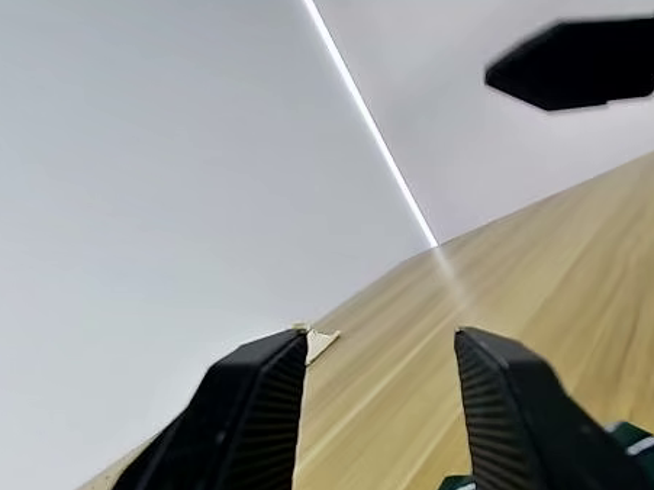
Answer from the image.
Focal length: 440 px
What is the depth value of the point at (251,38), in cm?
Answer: 89.7 centimeters
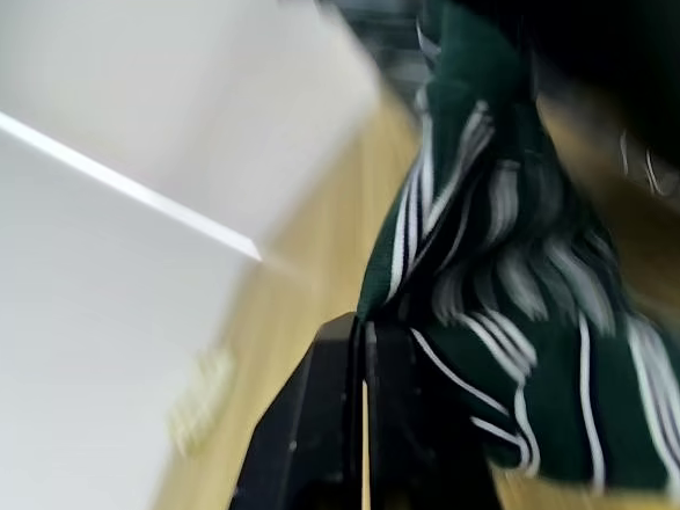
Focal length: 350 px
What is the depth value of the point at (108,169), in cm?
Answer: 101.3 centimeters
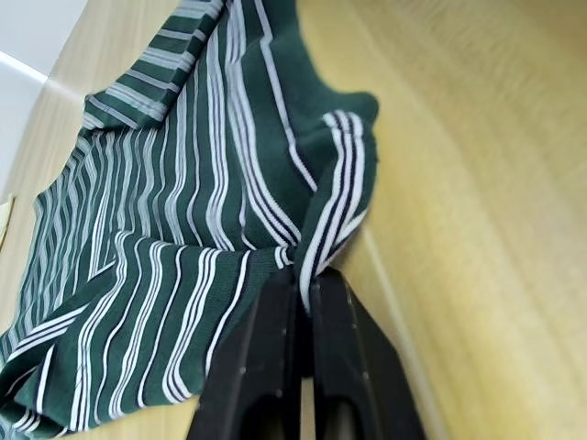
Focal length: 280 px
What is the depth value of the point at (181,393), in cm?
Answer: 12.0 centimeters
